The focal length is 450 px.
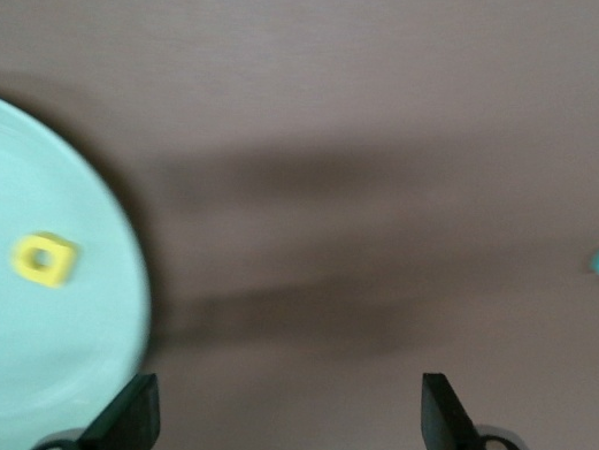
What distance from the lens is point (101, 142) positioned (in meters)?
0.218

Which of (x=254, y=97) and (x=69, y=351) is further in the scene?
(x=69, y=351)

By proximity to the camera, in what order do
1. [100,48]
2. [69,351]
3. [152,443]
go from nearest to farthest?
[152,443]
[100,48]
[69,351]

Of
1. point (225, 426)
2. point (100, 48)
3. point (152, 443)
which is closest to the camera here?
point (152, 443)

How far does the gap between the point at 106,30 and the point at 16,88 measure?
5.0 cm

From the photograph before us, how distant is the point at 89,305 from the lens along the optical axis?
23.3 cm

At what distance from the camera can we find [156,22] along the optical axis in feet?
0.672

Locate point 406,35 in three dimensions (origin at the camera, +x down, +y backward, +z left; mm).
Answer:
(-91, -209, -51)

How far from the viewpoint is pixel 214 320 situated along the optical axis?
24.5 centimetres

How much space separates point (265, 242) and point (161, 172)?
0.062 m

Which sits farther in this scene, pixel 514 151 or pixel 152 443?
pixel 514 151

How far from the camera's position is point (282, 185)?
8.92 inches

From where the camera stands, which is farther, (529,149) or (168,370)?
(168,370)

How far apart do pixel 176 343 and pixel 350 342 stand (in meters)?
0.096

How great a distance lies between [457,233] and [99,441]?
18.8cm

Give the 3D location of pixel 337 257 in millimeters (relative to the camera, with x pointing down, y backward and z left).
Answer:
(17, -238, -20)

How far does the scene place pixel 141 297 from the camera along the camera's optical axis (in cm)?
21.3

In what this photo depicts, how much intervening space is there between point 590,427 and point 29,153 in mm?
352

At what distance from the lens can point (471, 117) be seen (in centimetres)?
22.0

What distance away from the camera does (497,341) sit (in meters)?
0.254

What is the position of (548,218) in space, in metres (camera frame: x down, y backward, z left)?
(-0.004, -0.235, -0.136)

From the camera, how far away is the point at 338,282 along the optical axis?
9.51 inches

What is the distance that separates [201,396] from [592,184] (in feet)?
0.806
